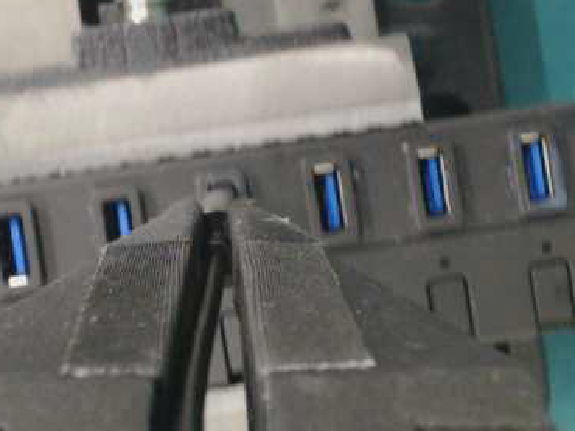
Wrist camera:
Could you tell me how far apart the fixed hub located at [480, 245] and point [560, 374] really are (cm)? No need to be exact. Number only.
7
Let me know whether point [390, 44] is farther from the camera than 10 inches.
No
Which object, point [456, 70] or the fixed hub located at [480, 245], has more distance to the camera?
point [456, 70]
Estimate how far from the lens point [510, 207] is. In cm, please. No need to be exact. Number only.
20
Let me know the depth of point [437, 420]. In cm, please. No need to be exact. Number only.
9
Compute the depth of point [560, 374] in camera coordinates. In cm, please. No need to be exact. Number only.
26
